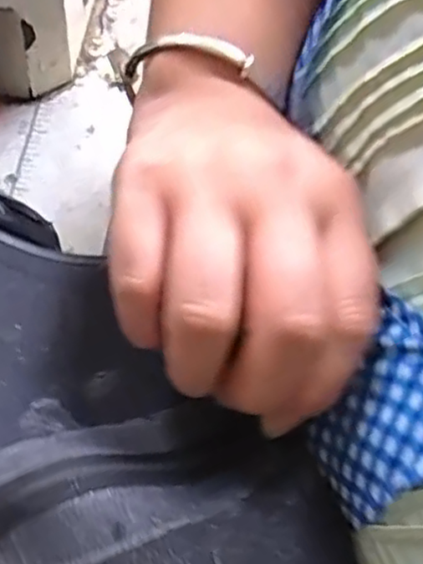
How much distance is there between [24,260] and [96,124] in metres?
0.265

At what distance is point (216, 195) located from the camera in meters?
0.185

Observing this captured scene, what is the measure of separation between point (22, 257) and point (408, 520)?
0.159 meters

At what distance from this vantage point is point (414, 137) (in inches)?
7.92

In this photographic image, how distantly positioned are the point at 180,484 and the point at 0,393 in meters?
0.066

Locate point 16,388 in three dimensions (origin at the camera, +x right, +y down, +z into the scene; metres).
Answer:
(-0.064, 0.035, 0.205)

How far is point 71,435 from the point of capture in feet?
0.630

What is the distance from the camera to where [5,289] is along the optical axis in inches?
8.97

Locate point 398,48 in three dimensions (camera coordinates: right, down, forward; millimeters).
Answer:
(53, -64, 212)

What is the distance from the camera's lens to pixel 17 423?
193mm

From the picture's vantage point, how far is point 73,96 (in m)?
0.499

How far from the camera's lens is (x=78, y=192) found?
0.457 meters

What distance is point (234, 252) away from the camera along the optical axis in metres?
0.179

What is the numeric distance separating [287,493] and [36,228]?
25.8cm

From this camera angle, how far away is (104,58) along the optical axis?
51.7cm

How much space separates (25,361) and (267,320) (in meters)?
0.090

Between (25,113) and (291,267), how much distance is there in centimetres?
35.8

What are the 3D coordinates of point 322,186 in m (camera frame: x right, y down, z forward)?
(0.031, -0.025, 0.196)
